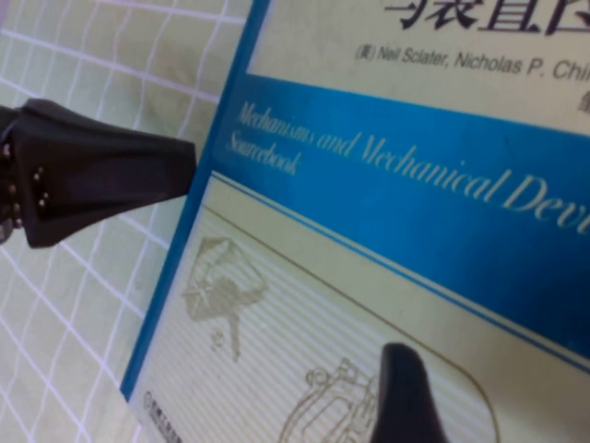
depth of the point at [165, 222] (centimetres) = 28
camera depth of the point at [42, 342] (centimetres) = 35
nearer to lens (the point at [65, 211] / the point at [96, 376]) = point at [65, 211]
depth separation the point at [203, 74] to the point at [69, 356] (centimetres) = 4
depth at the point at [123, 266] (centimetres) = 30
